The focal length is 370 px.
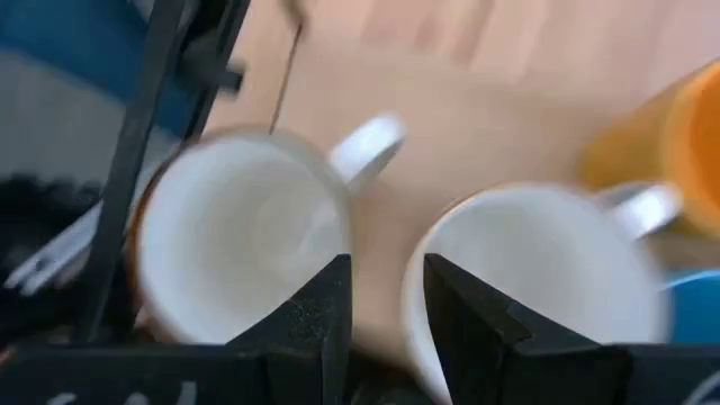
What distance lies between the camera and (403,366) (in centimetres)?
26.9

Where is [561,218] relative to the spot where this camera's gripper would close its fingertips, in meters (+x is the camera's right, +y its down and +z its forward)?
(0.070, -0.014, 0.034)

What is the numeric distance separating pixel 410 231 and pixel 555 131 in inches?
4.75

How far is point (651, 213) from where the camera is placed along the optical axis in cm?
14.3

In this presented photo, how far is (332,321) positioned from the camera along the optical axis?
0.068 meters

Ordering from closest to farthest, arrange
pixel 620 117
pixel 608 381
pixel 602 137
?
pixel 608 381 → pixel 602 137 → pixel 620 117

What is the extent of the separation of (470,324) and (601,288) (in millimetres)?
103

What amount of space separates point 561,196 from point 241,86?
26.8cm

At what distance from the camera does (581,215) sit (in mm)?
141

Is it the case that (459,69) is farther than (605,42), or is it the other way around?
(605,42)

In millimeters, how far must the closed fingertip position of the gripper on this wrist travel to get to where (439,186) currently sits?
156

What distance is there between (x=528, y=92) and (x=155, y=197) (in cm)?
23.7

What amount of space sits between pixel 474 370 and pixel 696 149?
15.4 cm

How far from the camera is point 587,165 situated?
239 mm

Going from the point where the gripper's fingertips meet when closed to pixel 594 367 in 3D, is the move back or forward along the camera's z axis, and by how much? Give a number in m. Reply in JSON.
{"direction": "back", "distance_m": 0.068}

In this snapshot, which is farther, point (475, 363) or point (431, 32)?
point (431, 32)

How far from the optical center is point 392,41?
0.996 ft

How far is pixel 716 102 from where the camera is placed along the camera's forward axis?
0.502 feet

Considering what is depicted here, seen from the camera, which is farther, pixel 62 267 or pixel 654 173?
pixel 62 267

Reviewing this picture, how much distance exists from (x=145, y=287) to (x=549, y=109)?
261mm

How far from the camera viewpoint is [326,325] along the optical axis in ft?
0.211

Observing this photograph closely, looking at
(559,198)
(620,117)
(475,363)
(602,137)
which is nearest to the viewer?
(475,363)

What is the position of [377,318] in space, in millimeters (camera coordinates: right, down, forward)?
(14, 80, 261)

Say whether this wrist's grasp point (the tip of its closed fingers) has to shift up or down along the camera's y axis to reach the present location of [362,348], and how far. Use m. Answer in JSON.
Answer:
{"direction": "down", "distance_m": 0.088}

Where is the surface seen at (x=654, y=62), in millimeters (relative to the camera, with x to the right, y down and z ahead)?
(234, -114, 286)

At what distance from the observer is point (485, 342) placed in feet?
0.221

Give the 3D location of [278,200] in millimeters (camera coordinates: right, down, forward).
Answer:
(-39, -3, 180)
